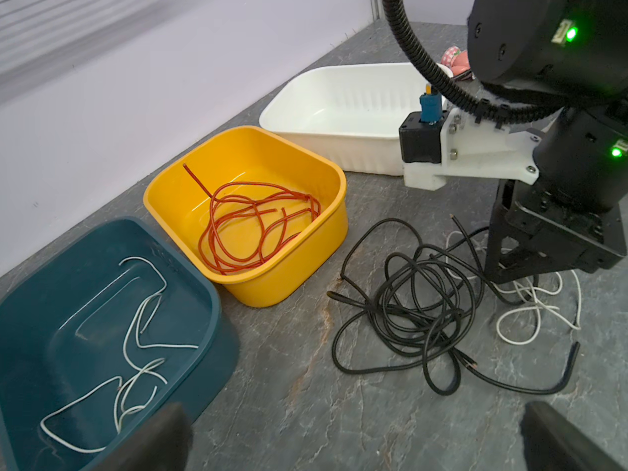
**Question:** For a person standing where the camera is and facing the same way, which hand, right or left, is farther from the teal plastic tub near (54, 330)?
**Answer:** right

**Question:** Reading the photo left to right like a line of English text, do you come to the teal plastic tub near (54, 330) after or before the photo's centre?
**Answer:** before

